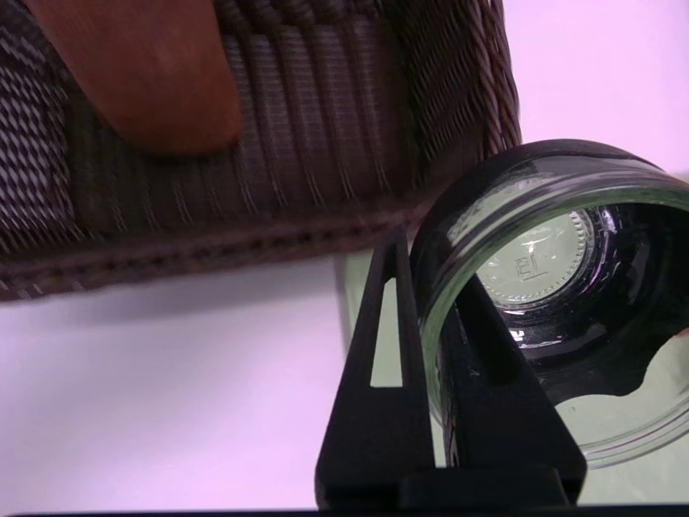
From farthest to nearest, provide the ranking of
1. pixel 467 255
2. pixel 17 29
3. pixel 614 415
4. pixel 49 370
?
pixel 49 370 > pixel 17 29 > pixel 614 415 > pixel 467 255

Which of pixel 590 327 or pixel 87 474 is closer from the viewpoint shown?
pixel 590 327

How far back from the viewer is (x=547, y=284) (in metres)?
0.123

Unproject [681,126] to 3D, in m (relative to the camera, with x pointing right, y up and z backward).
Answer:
(0.227, 0.089, -0.292)

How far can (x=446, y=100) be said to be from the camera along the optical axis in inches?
10.15

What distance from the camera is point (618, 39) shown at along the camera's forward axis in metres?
0.309

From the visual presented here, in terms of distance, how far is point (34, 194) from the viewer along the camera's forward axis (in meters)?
0.289

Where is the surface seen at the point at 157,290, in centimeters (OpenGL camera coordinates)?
(-12.3, -2.1, -31.6)

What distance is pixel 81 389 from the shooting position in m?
0.310

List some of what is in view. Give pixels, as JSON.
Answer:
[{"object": "glass cup", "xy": [591, 301]}]

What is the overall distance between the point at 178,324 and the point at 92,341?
5.8 cm

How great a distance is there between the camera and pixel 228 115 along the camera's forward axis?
27.6cm

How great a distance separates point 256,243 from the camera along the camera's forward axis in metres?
0.213

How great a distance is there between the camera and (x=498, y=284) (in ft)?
0.409

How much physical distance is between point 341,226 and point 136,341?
0.184 meters

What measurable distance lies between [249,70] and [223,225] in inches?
4.31

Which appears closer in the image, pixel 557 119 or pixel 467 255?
pixel 467 255

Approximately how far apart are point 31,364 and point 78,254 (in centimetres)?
14.7
